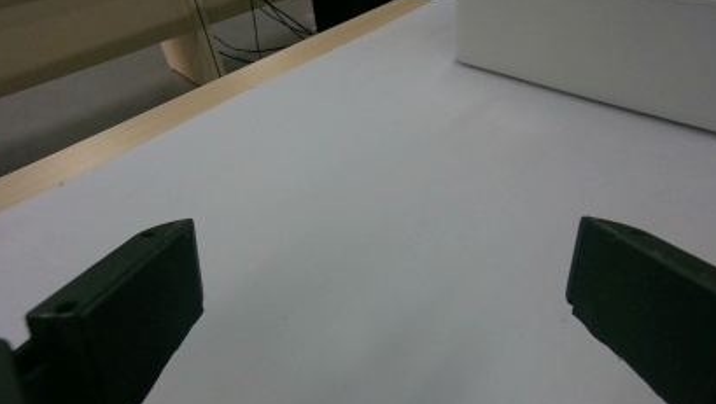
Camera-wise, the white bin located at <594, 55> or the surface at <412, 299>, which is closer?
Between the surface at <412, 299> and the white bin located at <594, 55>, the nearer to the camera turns out to be the surface at <412, 299>.
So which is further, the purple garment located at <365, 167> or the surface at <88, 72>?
I can't spot any purple garment.
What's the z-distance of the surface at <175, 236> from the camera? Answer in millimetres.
The surface at <175, 236> appears at a camera distance of 80 millimeters.
